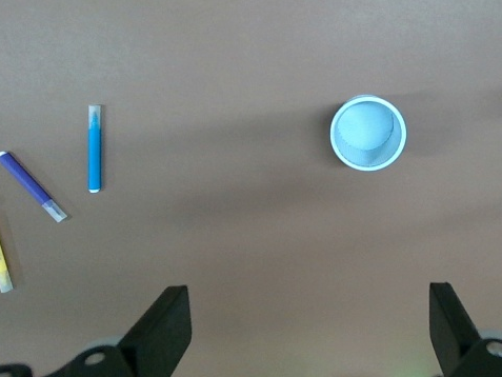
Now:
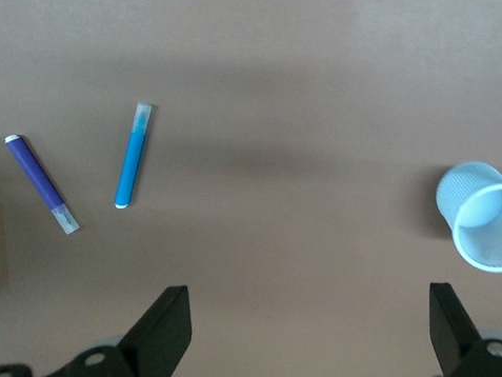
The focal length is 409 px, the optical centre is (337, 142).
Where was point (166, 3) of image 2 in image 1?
[93, 23]
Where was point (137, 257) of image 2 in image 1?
[116, 232]
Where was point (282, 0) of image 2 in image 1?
[178, 1]
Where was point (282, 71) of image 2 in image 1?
[191, 56]
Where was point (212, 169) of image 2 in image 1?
[157, 146]
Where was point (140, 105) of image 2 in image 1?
[91, 107]
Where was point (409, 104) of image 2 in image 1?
[295, 60]
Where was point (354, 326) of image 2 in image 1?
[301, 256]
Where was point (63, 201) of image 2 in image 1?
[50, 197]
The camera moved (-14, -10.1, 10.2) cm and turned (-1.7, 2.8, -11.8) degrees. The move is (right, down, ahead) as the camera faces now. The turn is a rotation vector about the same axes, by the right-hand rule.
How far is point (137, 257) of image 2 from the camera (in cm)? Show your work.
In image 1: (116, 232)
Lens distortion: small
Without the rotation = (116, 232) rotated by (1.7, -2.8, 11.8) degrees = (78, 172)
Disparity in y = 172 - 257 = -85 px
Pixels from centre = 172 - 142 = 30 px
Depth = (focal length · move down - pixels from centre · move ahead) / disparity = (409 · (-10.1) - 30 · 10.2) / (-85) = (-4130.9 - 306) / (-85) = -4436.9 / (-85) = 52.2 cm
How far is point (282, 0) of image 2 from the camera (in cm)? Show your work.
In image 1: (178, 1)
Lens distortion: small
Without the rotation = (178, 1) rotated by (1.7, -2.8, 11.8) degrees = (187, -48)
Disparity in x = 187 - 282 = -95 px
Pixels from centre = 187 - 337 = -150 px
Depth = (focal length · move right - pixels from centre · move ahead) / disparity = (409 · (-14) - (-150) · 10.2) / (-95) = (-5726 - (-1530)) / (-95) = -4196 / (-95) = 44.2 cm
